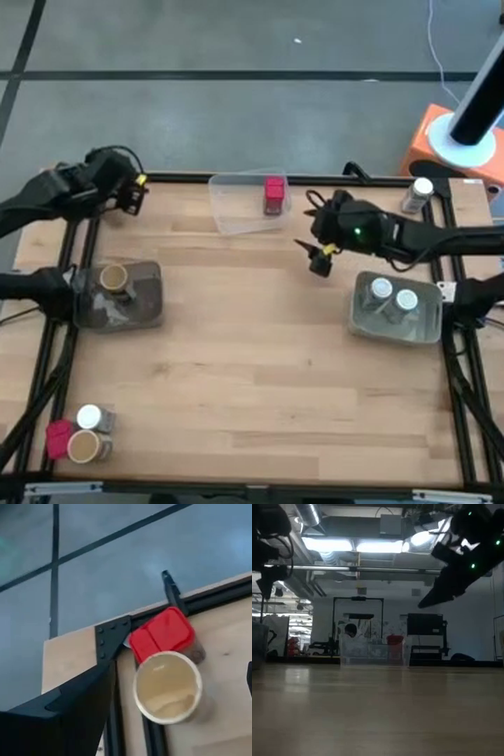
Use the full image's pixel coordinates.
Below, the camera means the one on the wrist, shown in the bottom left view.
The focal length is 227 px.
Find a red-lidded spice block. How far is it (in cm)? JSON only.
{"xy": [162, 633], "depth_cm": 23.4}
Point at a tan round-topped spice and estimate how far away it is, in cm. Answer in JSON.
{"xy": [167, 687], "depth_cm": 18.6}
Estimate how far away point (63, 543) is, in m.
1.817
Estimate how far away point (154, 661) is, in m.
0.194
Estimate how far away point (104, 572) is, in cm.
153.6
